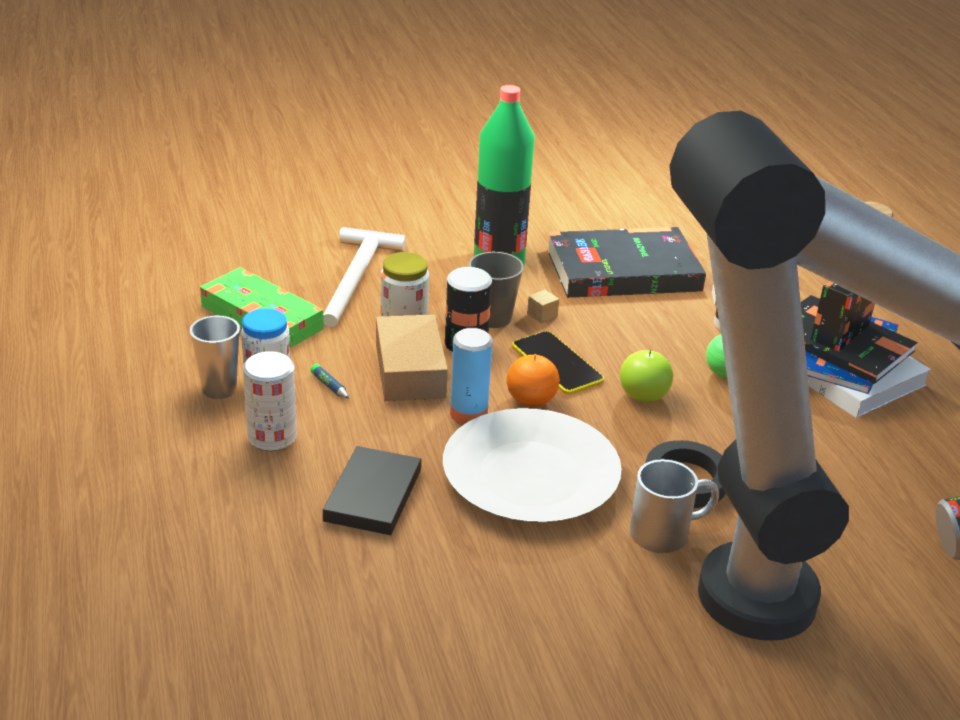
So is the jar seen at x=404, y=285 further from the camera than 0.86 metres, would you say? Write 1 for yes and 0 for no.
1
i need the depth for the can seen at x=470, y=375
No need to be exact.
1.7 metres
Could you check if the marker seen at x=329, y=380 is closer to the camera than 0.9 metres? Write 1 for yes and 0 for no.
0
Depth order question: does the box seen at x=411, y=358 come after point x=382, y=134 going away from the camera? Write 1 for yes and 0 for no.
0
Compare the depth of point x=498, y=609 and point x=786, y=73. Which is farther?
Point x=786, y=73
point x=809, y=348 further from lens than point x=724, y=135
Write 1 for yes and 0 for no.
1
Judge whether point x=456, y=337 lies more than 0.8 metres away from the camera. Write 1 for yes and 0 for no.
1
